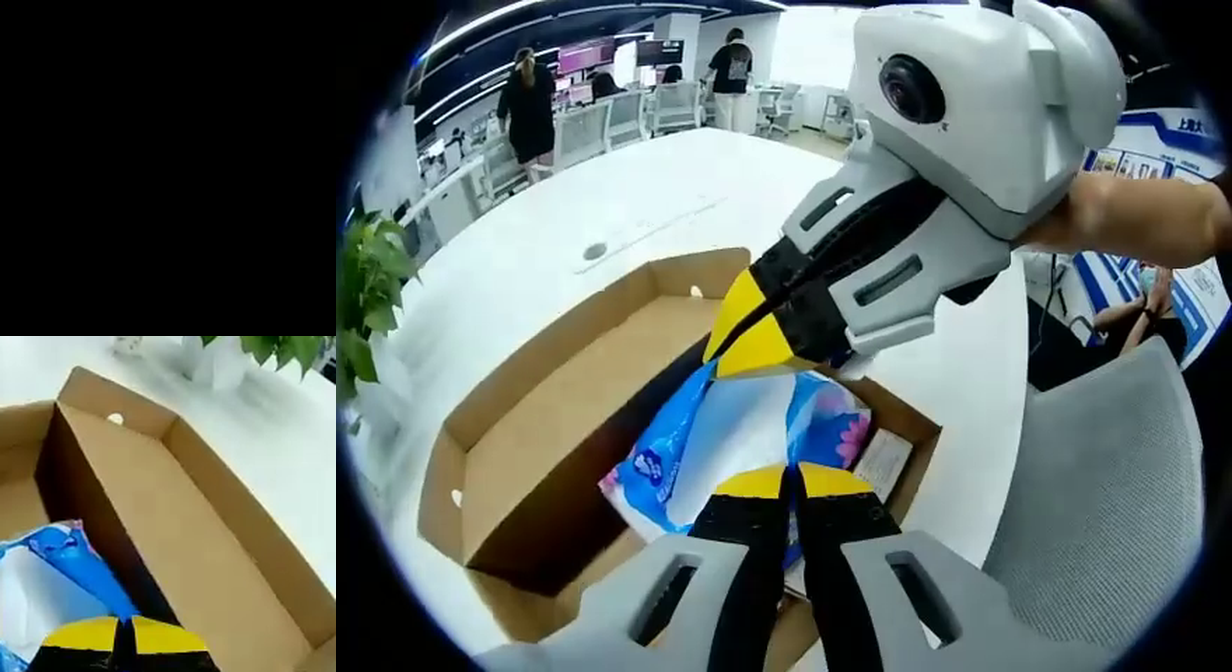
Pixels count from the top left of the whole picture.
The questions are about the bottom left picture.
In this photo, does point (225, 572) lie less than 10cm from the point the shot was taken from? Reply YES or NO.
NO

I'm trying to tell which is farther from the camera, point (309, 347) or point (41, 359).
point (41, 359)

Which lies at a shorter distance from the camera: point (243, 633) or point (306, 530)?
point (243, 633)

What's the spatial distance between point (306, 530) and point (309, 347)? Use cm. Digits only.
31.3

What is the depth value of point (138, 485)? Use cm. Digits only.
24.6

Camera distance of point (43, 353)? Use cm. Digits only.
56.0

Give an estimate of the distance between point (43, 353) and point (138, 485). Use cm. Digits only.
48.6

